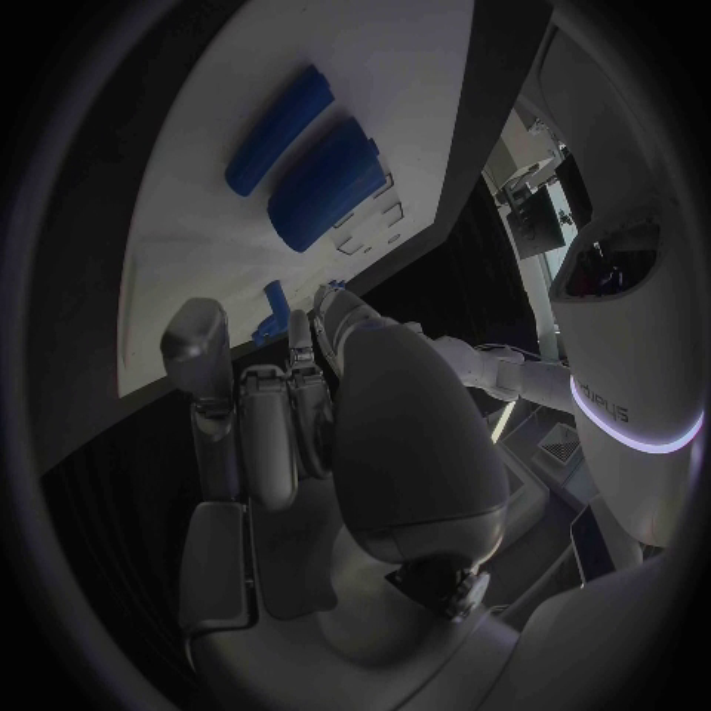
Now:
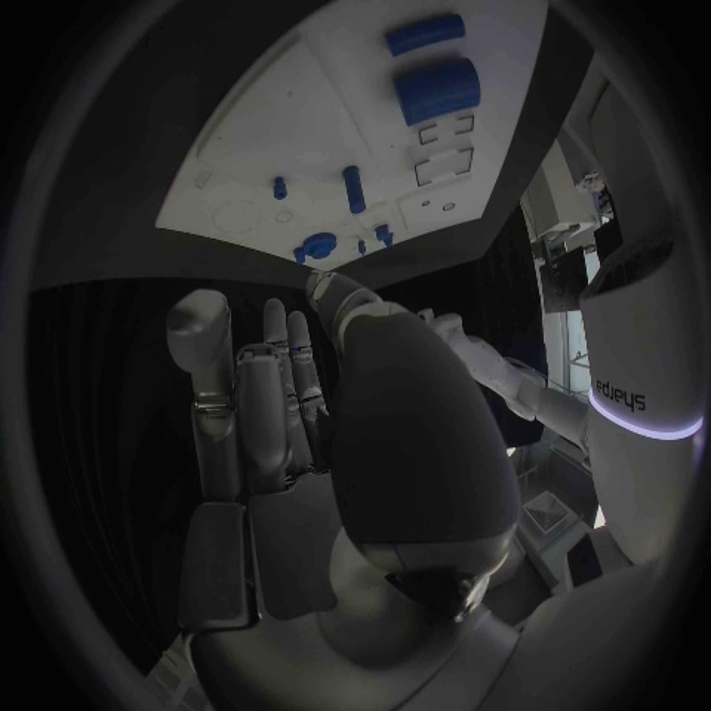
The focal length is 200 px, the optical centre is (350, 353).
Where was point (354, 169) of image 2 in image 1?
[275, 283]
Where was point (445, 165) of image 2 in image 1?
[372, 228]
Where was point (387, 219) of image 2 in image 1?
[332, 276]
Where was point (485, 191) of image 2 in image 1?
[430, 207]
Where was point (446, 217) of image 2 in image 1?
[394, 243]
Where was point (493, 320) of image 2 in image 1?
[471, 287]
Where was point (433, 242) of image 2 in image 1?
[389, 259]
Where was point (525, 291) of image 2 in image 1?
[496, 248]
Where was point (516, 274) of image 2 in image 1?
[484, 235]
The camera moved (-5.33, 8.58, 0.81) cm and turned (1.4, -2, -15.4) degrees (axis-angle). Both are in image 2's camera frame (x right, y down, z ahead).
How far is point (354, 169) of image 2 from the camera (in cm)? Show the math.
In image 1: (275, 283)
Lens distortion: too large to triangulate
Estimated depth ~ 17.1 cm
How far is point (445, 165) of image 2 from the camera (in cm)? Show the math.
In image 1: (372, 228)
Lens distortion: too large to triangulate
Estimated depth ~ 16.9 cm
